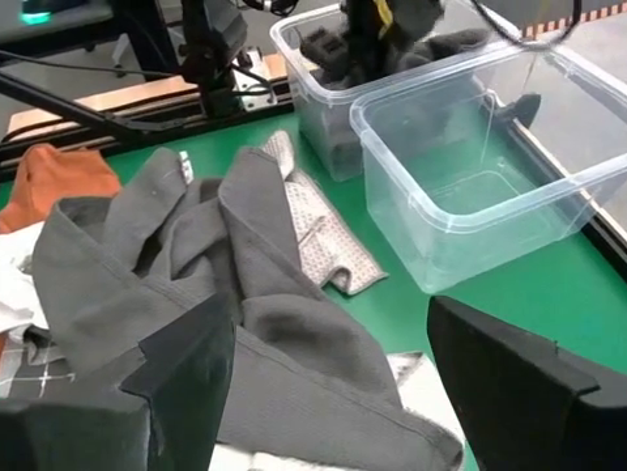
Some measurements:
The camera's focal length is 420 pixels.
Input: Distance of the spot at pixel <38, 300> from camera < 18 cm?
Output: no
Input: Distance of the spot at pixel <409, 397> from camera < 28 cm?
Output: no
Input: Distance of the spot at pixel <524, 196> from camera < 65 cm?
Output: yes
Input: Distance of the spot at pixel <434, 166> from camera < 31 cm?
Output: no
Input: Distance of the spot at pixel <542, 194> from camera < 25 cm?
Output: no
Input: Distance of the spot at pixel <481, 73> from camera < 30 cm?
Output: no
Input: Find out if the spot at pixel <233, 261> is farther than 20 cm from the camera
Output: yes
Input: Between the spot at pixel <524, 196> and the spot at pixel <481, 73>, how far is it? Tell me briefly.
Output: They're about 19.8 cm apart.
